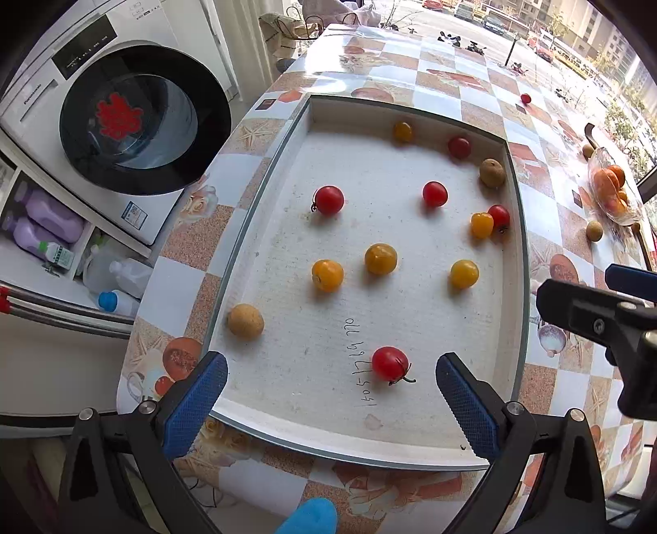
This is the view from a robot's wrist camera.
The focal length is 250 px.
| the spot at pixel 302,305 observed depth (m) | 0.180 |
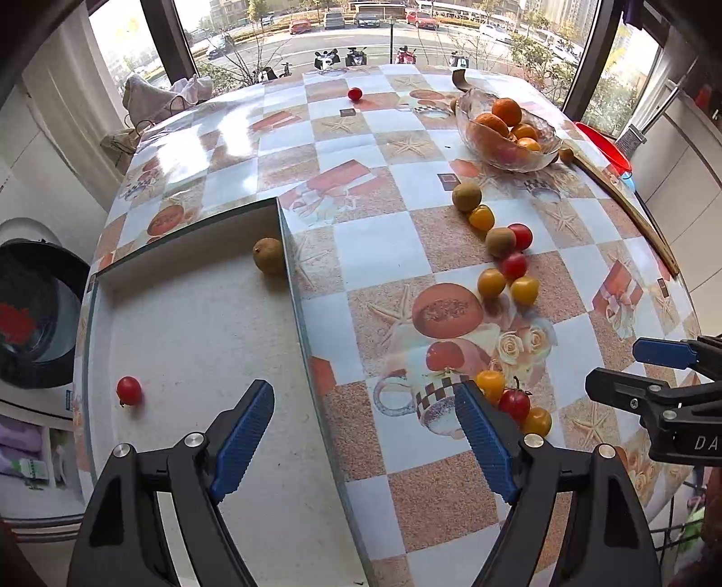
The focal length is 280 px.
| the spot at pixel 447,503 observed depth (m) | 0.142 |
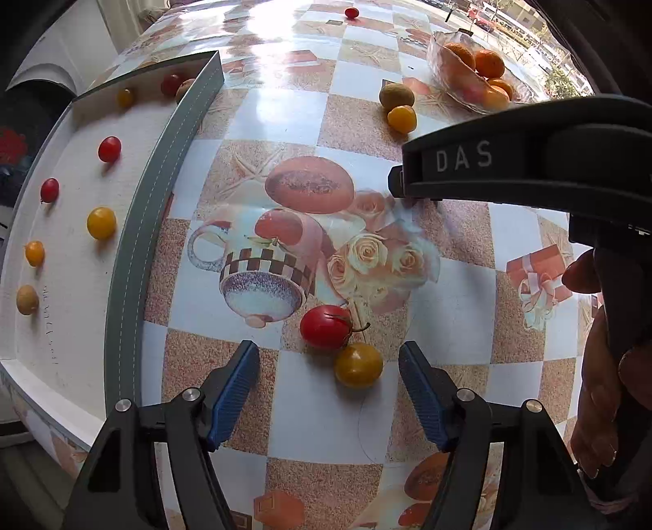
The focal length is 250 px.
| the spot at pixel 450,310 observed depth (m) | 0.137 |
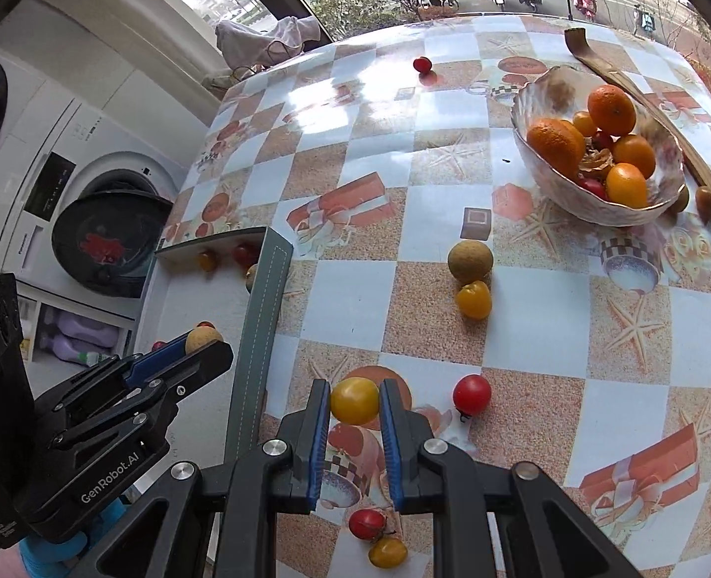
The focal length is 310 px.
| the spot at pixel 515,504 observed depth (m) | 0.051 |
